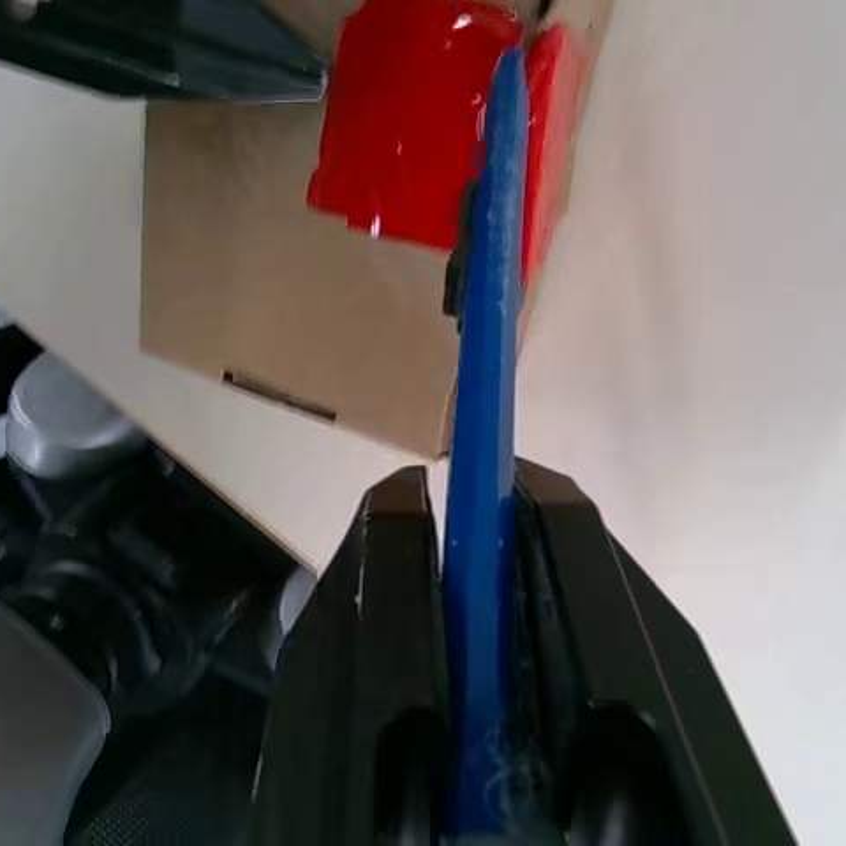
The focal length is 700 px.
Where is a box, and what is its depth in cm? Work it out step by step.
Pixel: (314, 316)
Edges: (297, 410), (304, 104)
Apparent size = √((304 - 297)² + (410 - 104)²) = 306 px
Physical size ≈ 7.0 cm
Distance from the camera = focal length × physical size / apparent size = 700 × 7.0 / 306 = 16.0 cm
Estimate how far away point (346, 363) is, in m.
0.165
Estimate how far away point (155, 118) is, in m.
0.159
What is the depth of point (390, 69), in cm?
13.7
